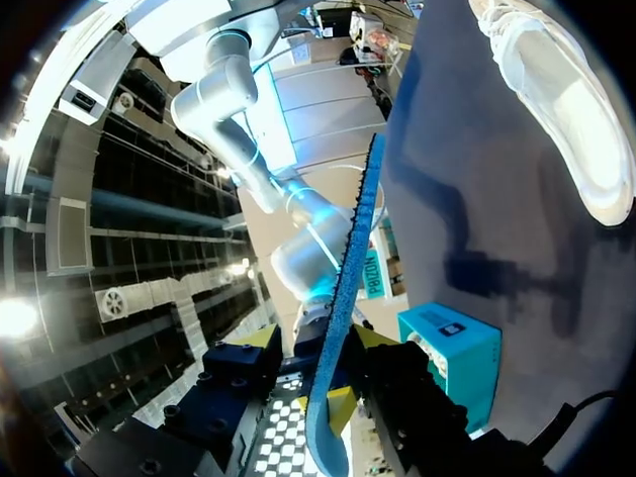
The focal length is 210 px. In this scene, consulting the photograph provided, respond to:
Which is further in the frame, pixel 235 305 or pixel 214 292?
pixel 235 305

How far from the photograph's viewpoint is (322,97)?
212.3 centimetres

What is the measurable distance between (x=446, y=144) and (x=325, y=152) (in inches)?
74.65

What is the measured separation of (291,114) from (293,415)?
779.8cm

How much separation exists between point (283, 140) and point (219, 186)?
5.629 metres

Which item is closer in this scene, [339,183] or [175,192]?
[339,183]

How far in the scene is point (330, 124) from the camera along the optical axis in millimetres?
2155

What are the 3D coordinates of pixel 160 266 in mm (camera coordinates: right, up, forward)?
(-3656, -618, 3951)

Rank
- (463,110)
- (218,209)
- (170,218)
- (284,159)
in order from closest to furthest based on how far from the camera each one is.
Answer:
1. (463,110)
2. (284,159)
3. (170,218)
4. (218,209)

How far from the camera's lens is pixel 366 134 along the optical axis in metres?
2.096

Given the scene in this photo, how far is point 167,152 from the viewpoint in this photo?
170.16 inches

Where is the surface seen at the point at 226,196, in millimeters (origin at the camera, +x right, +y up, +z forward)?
(-3115, 1456, 6789)

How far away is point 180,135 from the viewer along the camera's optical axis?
4752mm

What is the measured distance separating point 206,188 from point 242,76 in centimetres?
660.5

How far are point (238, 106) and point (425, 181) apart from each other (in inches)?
19.75

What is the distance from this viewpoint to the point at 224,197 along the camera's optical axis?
21.946 ft

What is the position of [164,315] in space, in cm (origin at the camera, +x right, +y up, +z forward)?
(-353.5, -175.3, 374.9)

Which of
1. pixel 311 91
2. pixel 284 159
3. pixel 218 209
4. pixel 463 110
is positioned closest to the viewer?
pixel 463 110

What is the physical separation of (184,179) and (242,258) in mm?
3408

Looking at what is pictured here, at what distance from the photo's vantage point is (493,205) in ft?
0.914

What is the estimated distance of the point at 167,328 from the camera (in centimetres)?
370.0

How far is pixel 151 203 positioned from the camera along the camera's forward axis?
3.654m

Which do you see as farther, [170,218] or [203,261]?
[203,261]
